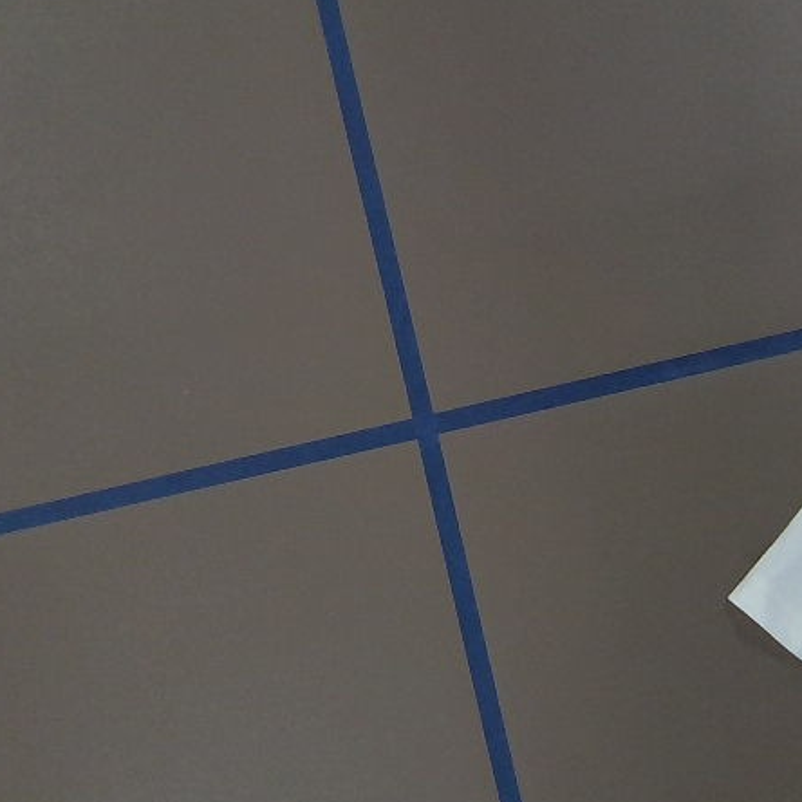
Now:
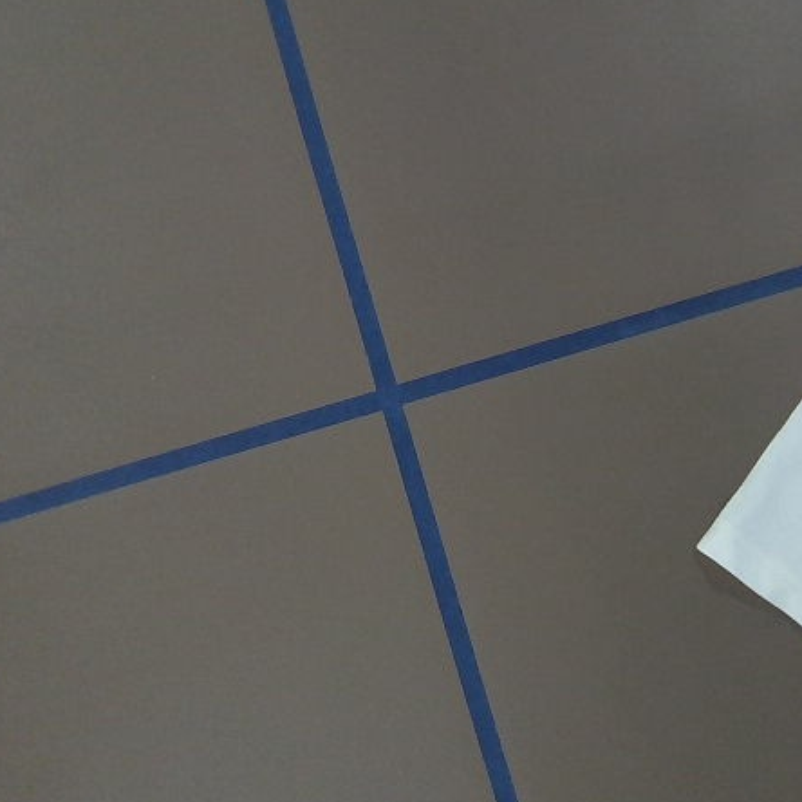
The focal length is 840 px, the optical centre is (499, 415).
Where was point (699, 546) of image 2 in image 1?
[731, 597]
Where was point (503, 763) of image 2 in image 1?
[517, 800]
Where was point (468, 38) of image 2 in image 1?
[528, 59]
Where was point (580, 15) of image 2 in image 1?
[646, 41]
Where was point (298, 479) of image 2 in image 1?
[329, 504]
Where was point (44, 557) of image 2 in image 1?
[69, 566]
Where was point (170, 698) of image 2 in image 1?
[189, 714]
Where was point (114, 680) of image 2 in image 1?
[134, 692]
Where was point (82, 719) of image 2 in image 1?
[99, 730]
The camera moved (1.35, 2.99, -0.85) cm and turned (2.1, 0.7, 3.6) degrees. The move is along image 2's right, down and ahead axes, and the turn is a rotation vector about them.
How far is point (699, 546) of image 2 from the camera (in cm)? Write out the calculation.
Same point in image 1: (731, 597)
Lens distortion: small
With the camera's turn undone = (731, 597) rotated by (-2.1, -0.7, -3.6) degrees = (734, 614)
Disparity in y = 614 - 546 = 68 px
Pixels from centre = 614 - 415 = 199 px
Depth = (focal length * move down - pixels from centre * move ahead) / disparity = (840 * 2.99 - 199 * (-0.85)) / 68 = (2511.6 - (-169.15)) / 68 = 2680.75 / 68 = 39.4 cm
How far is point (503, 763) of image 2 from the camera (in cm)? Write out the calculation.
Same point in image 1: (517, 800)
Lens distortion: small
With the camera's turn undone = (517, 800) rotated by (-2.1, -0.7, -3.6) degrees = (533, 836)
Disparity in y = 836 - 763 = 73 px
Pixels from centre = 836 - 415 = 421 px
Depth = (focal length * move down - pixels from centre * move ahead) / disparity = (840 * 2.99 - 421 * (-0.85)) / 73 = (2511.6 - (-357.85)) / 73 = 2869.45 / 73 = 39.3 cm
